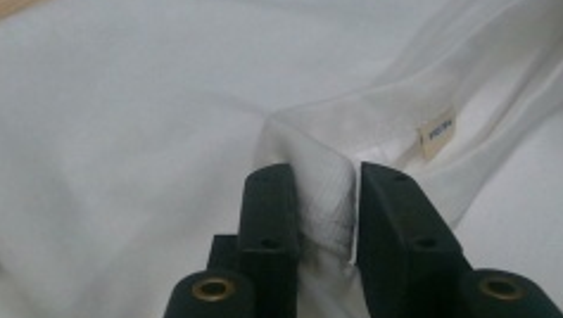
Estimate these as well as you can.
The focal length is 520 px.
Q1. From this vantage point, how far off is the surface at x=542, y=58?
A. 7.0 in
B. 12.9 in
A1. A

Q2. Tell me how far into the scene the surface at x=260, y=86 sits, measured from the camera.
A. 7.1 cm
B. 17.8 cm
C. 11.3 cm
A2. B

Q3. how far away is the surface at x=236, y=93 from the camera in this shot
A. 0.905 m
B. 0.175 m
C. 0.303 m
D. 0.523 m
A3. B

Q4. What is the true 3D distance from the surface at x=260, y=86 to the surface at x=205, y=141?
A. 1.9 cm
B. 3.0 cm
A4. B

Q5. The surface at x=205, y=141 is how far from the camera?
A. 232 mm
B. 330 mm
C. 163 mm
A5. C

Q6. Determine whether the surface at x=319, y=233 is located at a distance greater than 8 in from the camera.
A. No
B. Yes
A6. A

